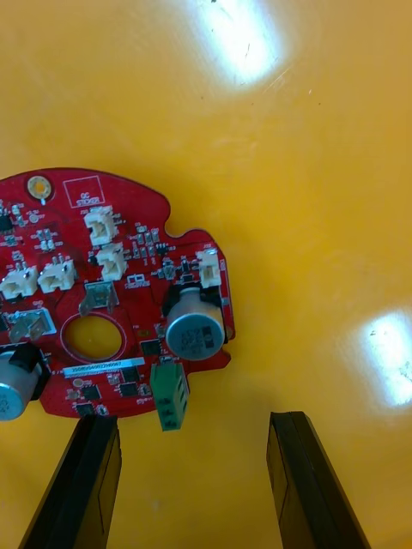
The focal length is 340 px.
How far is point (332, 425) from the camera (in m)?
0.130
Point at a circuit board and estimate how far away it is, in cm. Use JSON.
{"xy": [60, 249], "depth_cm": 9.5}
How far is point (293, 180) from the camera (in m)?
0.103
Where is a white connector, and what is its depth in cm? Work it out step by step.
Pixel: (100, 224)
Endpoints: (96, 207), (105, 243)
Size in pixels = sqrt((105 - 96)^2 + (243 - 207)^2) = 37 px
Physical size ≈ 1.0 cm
Depth = focal length * physical size / size in pixels = 340 * 1.0 / 37 = 9.2 cm
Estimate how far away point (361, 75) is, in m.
0.095
